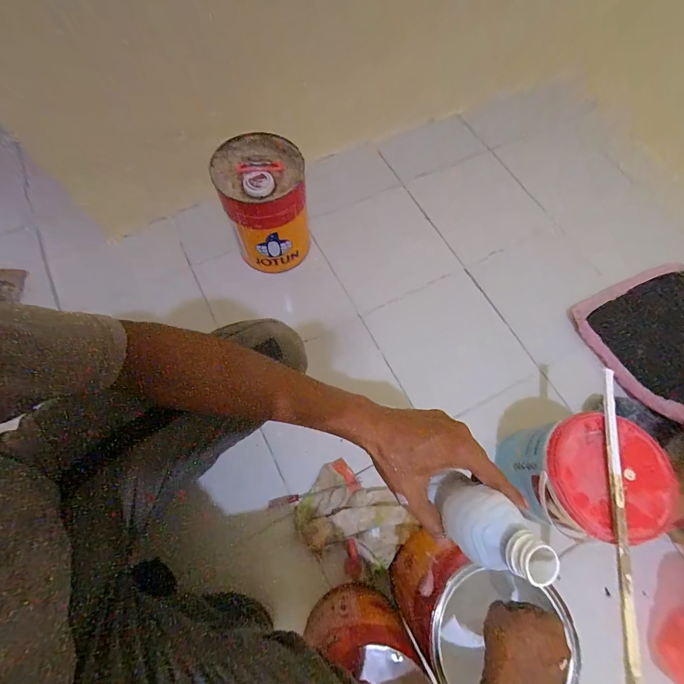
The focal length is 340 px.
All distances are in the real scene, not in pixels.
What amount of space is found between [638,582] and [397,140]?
3.662 ft

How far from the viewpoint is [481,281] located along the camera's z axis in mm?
1052

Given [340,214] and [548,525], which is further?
[340,214]

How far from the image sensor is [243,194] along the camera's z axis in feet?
2.104

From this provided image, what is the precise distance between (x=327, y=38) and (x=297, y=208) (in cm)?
26.4

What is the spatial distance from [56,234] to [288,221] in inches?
23.34

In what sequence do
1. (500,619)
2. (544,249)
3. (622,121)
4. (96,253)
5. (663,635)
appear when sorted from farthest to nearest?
(544,249), (96,253), (622,121), (663,635), (500,619)

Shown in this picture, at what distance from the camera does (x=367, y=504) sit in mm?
638

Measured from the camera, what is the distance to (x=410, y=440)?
0.318 m

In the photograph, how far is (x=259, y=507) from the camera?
662mm

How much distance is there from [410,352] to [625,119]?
0.679 m

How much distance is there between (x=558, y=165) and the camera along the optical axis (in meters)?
0.817

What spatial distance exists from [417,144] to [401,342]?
55.3 centimetres

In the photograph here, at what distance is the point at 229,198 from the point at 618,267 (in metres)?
0.977

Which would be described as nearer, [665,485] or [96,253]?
[665,485]

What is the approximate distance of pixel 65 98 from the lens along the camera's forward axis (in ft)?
1.860

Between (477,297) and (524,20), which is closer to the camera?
(524,20)

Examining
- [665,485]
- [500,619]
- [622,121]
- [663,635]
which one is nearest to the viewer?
[500,619]

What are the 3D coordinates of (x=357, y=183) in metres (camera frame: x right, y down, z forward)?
(0.043, -0.447, 0.954)

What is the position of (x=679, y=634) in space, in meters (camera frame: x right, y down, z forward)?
(0.580, 0.503, 0.579)

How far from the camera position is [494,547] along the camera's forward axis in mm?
274

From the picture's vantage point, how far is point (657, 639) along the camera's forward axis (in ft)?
1.959

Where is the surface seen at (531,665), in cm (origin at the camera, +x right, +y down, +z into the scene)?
(20.2, 34.4, 35.9)
